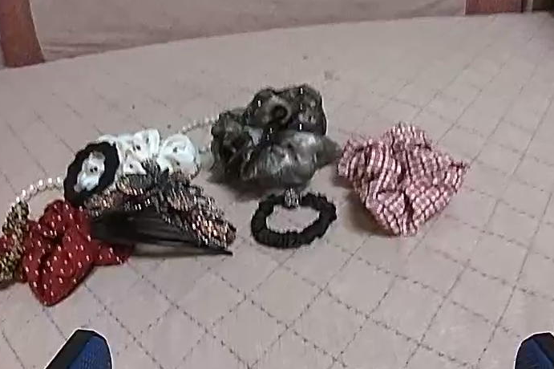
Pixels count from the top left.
The physical width of the pink striped scrunchie comes out to 8.1 cm.
